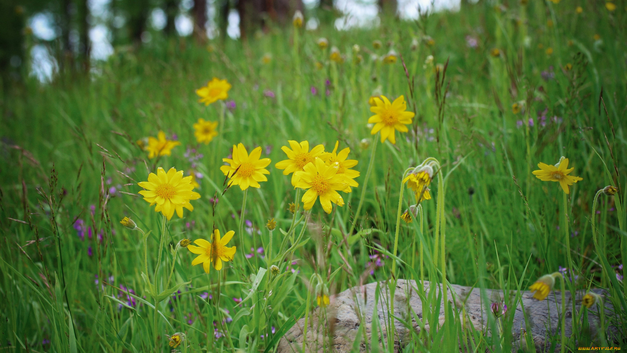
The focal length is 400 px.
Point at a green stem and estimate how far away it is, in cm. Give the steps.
Position in the image: (365, 184)
Edges: (350, 234), (378, 132)
Span in pixels = sqrt((378 - 350)^2 + (234 - 132)^2) = 106 px
Real span ≈ 11.2 cm
Depth = focal length * real span / span in pixels = 400 * 11.2 / 106 = 42.3 cm
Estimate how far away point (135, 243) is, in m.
0.542
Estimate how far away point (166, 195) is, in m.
0.366
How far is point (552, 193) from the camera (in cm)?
53.6
